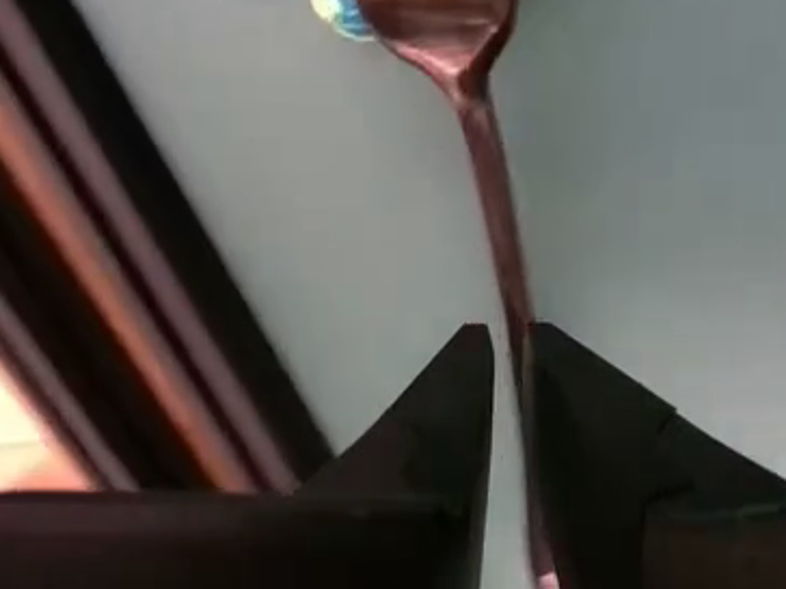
Operator: How far must the arm move sideways so the gripper is aligned with the thin black fork @ (465, 39)?
Robot: 0.6 centimetres to the left
Operator: gripper cam: up or down to line up with the thin black fork @ (465, 39)?
Robot: up
